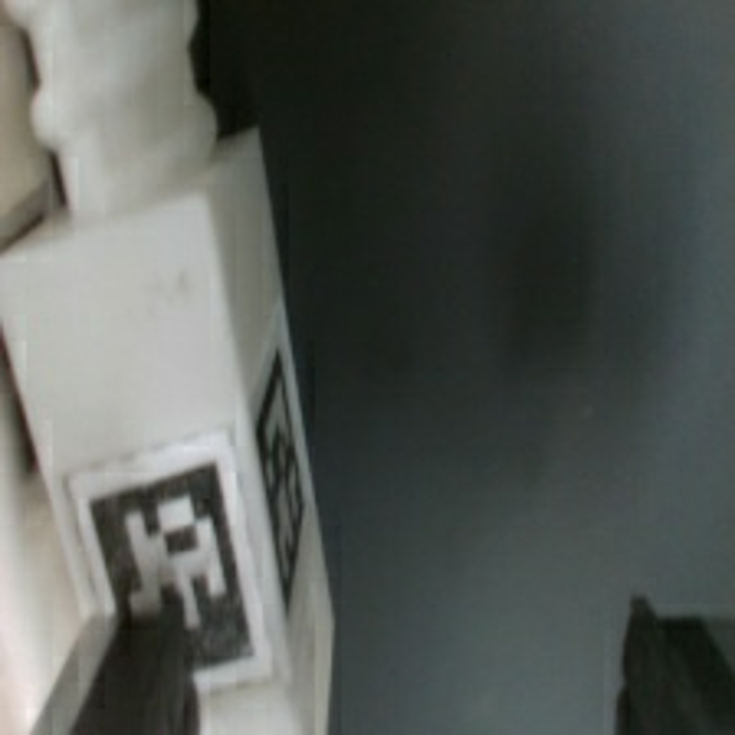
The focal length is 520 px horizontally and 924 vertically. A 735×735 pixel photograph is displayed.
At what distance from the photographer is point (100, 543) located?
104mm

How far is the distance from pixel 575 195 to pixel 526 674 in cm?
7.0

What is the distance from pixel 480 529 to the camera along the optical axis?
0.125 m

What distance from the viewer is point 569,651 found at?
0.132 metres

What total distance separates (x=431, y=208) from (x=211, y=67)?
4.7cm

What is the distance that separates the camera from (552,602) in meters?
0.129

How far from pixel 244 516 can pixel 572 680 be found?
8.8cm

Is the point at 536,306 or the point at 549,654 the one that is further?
the point at 549,654

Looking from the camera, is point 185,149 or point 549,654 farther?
point 549,654

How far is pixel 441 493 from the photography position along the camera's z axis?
0.123 meters

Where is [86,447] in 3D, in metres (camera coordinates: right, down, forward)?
(-0.055, 0.009, 0.100)

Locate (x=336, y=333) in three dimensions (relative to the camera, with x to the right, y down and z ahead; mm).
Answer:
(-8, -4, 115)

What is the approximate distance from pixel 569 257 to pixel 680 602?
6.0 cm

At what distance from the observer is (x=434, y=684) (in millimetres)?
135

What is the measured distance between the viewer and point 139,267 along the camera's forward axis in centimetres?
9.2

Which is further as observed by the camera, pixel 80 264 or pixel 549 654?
pixel 549 654

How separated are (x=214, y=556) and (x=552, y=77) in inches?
3.33

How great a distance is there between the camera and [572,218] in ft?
0.352

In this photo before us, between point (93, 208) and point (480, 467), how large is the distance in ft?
0.281

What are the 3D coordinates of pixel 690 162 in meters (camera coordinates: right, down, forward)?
(0.064, -0.023, 0.105)

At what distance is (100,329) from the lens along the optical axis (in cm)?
9.5
